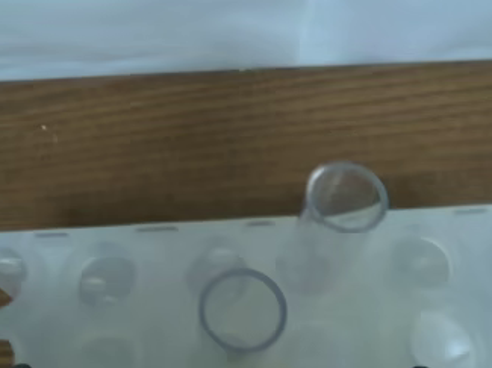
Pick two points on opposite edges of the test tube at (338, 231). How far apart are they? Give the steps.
Physical span ≈ 1.9 cm
Endpoints: (300, 217), (364, 241)
Span in pixels = √((364 - 300)² + (241 - 217)²) = 68 px
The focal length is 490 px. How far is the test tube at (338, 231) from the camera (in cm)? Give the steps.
Distance = focal length × physical span / span in pixels = 490 × 1.9 / 68 = 13.7 cm
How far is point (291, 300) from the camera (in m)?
0.135
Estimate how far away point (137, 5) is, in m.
0.256
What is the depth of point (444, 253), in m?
0.137
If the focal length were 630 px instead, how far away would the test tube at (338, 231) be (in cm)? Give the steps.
Distance = focal length × physical span / span in pixels = 630 × 1.9 / 68 = 17.6 cm
